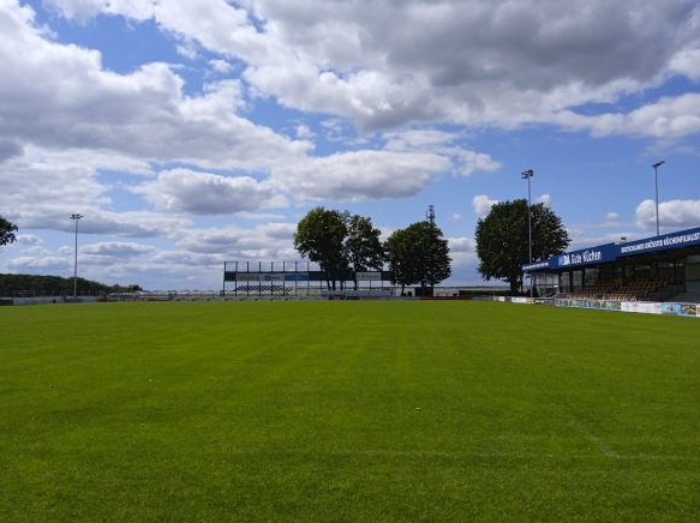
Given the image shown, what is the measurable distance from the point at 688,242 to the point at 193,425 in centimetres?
4037

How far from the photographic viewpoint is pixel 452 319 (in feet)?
103

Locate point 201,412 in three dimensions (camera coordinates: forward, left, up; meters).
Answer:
(8.24, 2.16, -2.19)

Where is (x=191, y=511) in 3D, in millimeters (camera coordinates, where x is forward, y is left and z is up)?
(4747, 1326, -2096)

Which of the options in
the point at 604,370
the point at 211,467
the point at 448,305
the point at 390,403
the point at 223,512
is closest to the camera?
the point at 223,512

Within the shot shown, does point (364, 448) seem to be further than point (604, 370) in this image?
No

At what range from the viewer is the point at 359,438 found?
6.78 m

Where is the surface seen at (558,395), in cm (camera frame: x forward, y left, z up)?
(941, -348, -223)

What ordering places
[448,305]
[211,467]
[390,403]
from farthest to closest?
[448,305], [390,403], [211,467]

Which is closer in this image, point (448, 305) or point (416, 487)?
point (416, 487)

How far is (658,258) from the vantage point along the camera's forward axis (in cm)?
5260

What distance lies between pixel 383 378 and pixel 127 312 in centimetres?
3623

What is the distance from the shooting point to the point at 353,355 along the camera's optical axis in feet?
48.2

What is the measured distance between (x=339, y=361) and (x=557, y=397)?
5.58m

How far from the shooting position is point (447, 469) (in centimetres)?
570

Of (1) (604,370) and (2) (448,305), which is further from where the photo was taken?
(2) (448,305)

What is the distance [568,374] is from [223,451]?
25.8 feet

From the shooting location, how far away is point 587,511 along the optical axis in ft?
15.5

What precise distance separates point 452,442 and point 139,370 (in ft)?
26.5

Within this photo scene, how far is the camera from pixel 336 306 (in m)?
57.2

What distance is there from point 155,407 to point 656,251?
44.6 m

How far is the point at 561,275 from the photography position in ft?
258

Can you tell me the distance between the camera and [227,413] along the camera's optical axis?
8144 mm
